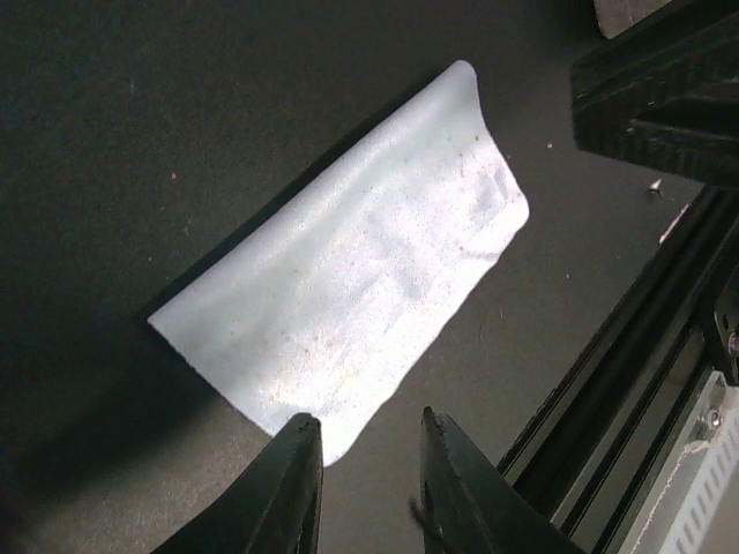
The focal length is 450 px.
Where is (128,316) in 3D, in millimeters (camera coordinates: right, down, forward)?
(-62, 9, 115)

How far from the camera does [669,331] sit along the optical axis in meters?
0.262

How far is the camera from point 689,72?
0.106 meters

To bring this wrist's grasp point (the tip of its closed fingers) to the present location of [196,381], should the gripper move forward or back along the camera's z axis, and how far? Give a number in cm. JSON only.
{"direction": "forward", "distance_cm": 2.9}

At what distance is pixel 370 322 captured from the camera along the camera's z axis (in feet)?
0.502

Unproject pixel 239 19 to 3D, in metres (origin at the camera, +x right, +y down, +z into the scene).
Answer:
(-0.038, -0.077, 0.132)

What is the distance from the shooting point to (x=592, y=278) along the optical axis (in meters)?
0.225

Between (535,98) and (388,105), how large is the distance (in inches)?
3.28

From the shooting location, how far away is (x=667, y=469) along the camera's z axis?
0.849 ft

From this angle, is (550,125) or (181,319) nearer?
(181,319)

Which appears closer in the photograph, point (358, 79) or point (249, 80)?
point (249, 80)

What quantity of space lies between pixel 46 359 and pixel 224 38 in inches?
3.85

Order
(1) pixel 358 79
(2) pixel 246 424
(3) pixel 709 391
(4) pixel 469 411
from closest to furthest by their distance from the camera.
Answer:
(2) pixel 246 424 < (1) pixel 358 79 < (4) pixel 469 411 < (3) pixel 709 391

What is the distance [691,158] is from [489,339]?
0.310ft

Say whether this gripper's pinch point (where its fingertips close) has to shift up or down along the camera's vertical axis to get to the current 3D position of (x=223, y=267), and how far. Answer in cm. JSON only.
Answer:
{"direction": "up", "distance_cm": 3.7}

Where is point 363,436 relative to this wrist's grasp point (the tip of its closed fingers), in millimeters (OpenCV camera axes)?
(-3, 20, 57)

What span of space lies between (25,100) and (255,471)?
10.1 cm

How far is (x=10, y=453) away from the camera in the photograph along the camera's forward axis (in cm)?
10.2

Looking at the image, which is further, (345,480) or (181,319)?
(345,480)

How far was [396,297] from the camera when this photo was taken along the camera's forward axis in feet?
0.522

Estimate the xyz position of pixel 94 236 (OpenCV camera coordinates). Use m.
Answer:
(-0.069, -0.011, 0.111)

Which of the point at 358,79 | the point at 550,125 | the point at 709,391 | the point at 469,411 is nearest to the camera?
the point at 358,79

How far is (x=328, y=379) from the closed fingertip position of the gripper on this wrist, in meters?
0.051

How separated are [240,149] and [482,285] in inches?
4.17

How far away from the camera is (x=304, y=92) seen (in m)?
0.143

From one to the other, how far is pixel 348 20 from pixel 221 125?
61 mm

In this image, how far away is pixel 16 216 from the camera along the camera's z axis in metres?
0.103
